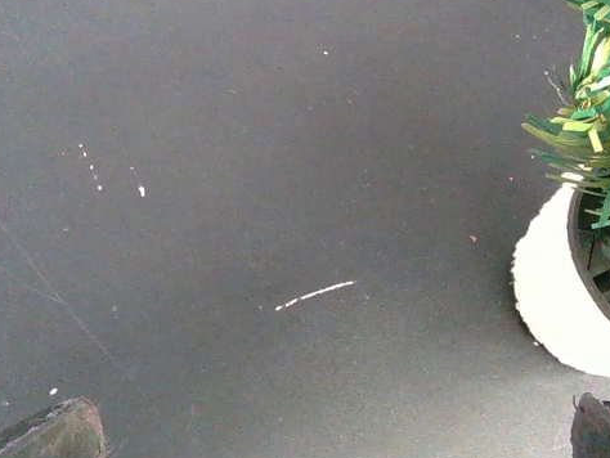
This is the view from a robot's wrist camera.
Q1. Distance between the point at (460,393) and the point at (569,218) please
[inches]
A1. 3.8 inches

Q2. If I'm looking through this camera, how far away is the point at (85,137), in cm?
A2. 27.2 centimeters

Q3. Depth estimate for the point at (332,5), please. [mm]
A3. 323 millimeters

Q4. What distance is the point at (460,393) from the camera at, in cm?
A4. 23.4 centimeters

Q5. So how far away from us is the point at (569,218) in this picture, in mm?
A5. 201 millimeters

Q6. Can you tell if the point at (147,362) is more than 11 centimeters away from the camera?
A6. yes

